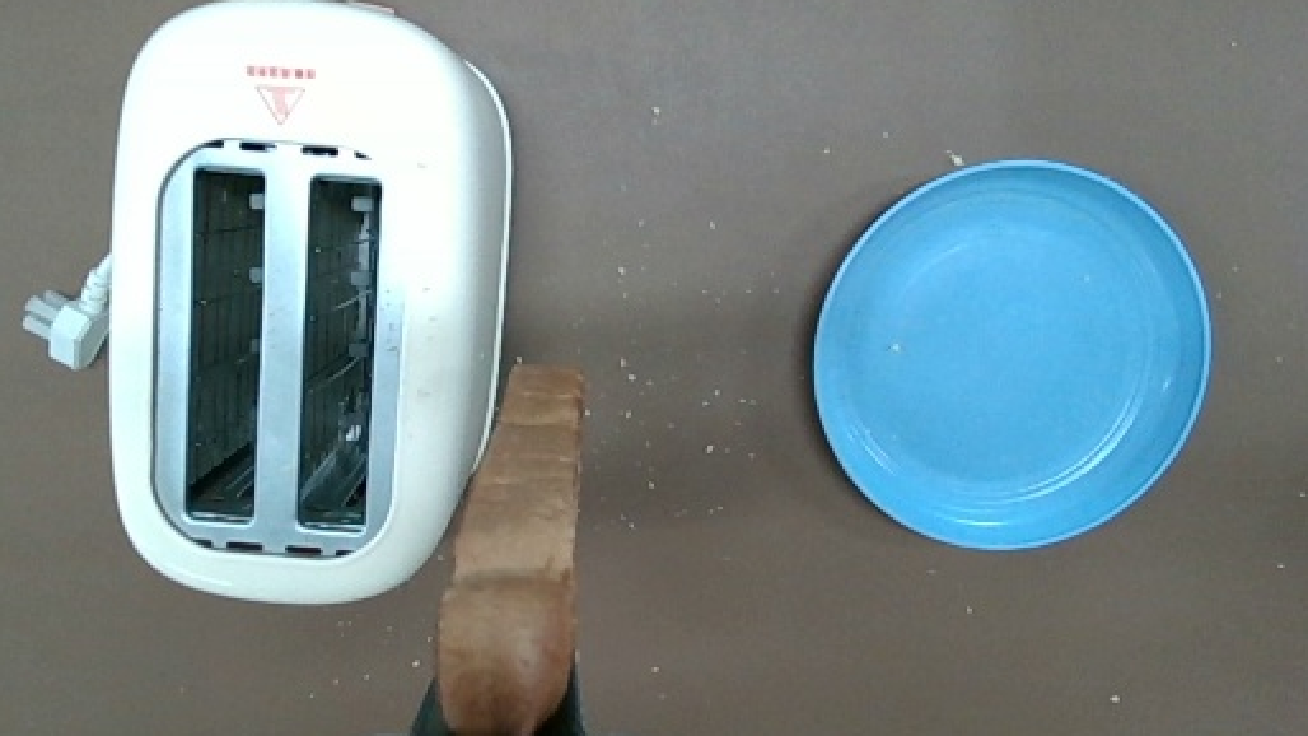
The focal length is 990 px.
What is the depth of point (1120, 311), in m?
0.501
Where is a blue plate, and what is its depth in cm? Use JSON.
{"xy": [1014, 332], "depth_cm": 50.6}
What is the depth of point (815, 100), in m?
0.497
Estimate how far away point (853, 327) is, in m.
0.501
